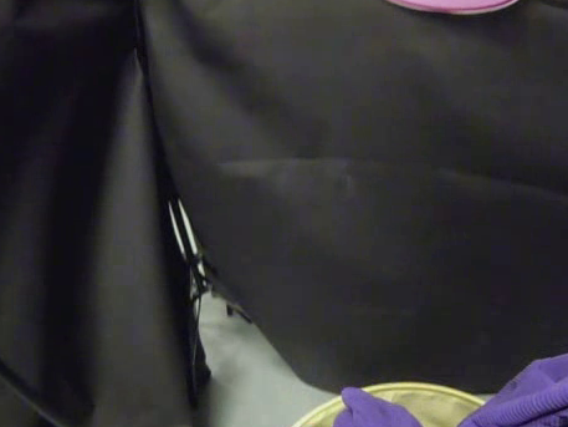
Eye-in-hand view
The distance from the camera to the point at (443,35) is 481 mm.
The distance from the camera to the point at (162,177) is 720 mm.
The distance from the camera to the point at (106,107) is 581 mm.
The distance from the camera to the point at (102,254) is 601 mm.
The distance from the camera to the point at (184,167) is 707 mm.
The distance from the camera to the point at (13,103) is 416 mm.
